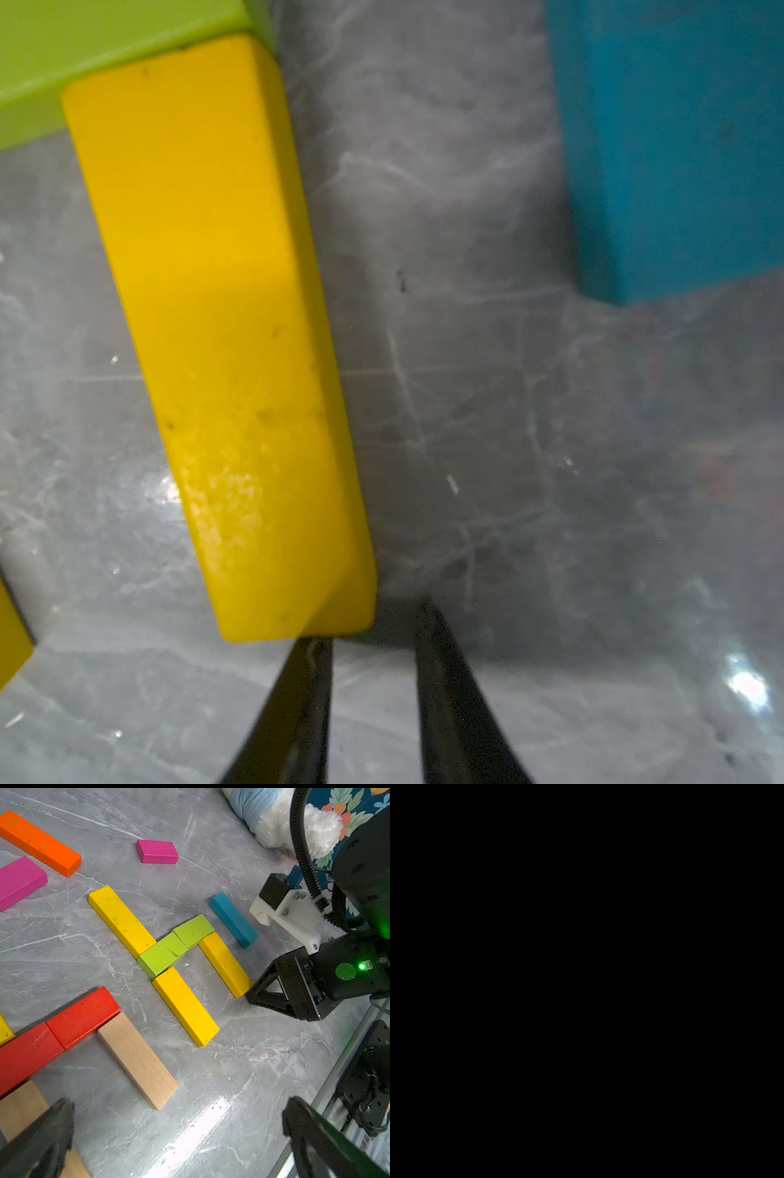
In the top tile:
Aligning the TCP with the yellow leg bar @ <216, 353> requires a shift to the left.
Relative to the jaws and in their own frame, the blue block @ <698, 149> is 4.3cm right, 8.8cm up and 0.0cm forward.
Looking through the wrist camera, the vertical separation between the gripper's forward line and the yellow leg bar @ <216, 353> is 6.0cm up.
